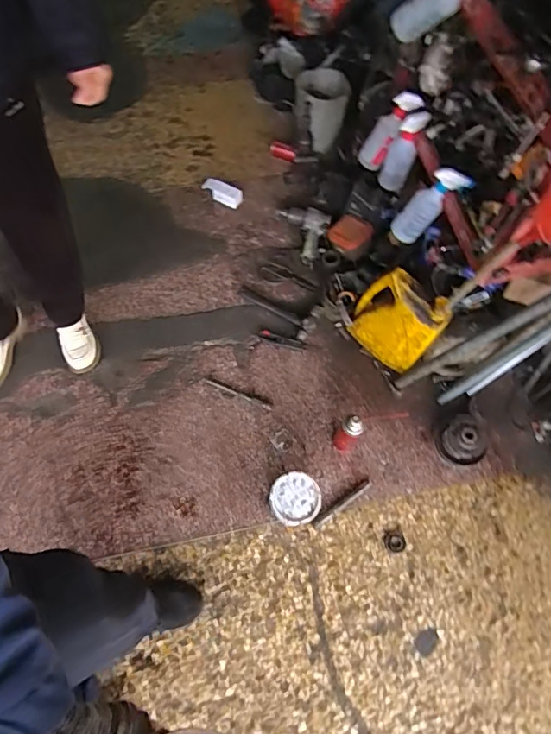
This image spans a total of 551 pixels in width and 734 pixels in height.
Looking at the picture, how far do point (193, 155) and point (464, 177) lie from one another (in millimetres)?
1035

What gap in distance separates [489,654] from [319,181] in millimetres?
1487

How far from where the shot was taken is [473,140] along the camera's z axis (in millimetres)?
1211

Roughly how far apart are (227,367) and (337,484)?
0.451m

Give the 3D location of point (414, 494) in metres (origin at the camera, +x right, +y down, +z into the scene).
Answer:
(0.371, 0.339, 1.291)

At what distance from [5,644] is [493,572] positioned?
4.014ft

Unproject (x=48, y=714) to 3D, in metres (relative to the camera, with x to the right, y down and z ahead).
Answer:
(-0.134, 0.206, 0.287)

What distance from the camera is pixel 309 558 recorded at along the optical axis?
3.978 feet

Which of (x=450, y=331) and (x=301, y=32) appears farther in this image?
(x=301, y=32)

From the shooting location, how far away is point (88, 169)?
1.732m

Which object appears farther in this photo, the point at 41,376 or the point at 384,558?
the point at 41,376

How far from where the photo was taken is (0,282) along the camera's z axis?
60.33 inches

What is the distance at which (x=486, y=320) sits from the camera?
136.2cm

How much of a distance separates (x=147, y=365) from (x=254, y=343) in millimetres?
319

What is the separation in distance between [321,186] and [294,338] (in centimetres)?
60.6

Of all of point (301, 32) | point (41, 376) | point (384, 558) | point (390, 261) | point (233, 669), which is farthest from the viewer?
point (301, 32)

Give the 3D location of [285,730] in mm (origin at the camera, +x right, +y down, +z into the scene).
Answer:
(22, 799, 1064)

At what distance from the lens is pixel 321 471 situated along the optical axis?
1.299m

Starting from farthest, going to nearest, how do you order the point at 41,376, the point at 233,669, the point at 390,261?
the point at 390,261 → the point at 41,376 → the point at 233,669

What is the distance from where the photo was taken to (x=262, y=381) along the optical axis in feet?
4.594

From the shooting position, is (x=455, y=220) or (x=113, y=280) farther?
(x=113, y=280)

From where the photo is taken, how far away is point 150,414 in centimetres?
134.3

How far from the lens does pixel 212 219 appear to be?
65.18 inches
